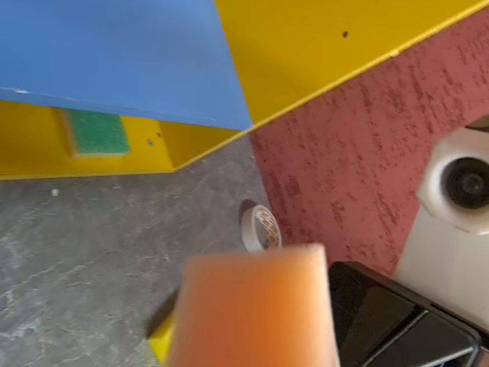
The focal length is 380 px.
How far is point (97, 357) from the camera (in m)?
0.37
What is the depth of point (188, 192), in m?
0.55
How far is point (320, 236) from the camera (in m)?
0.77
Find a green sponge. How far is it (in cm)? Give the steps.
Pixel: (95, 130)
Endpoints: (67, 132), (124, 131)
Apparent size = sqrt((124 - 67)^2 + (132 - 131)^2) = 57 px
True size: about 6.3 cm
Distance = focal length * true size / apparent size = 380 * 6.3 / 57 = 42.0 cm
